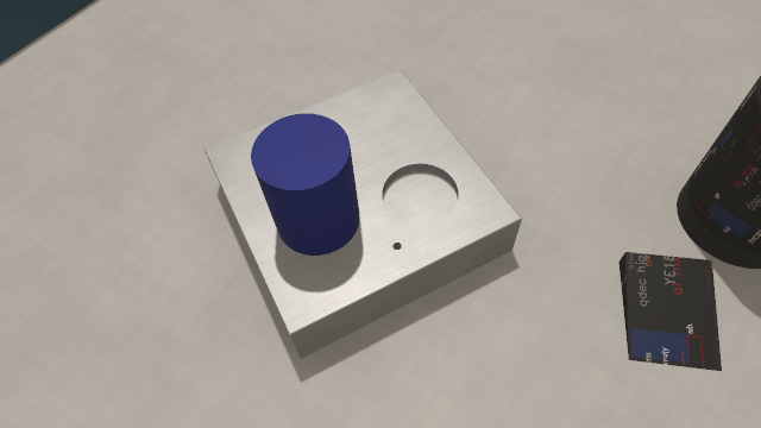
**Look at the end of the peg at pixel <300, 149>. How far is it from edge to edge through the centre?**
roughly 0.043 metres

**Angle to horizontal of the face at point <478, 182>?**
roughly 0°

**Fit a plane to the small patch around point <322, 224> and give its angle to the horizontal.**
roughly 90°

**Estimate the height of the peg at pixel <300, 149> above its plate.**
roughly 0.055 metres

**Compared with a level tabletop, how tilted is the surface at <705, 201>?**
roughly 90°

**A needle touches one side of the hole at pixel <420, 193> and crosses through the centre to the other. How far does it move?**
roughly 0.040 metres

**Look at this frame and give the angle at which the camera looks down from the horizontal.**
roughly 57°

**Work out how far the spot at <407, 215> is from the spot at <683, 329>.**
roughly 0.147 metres

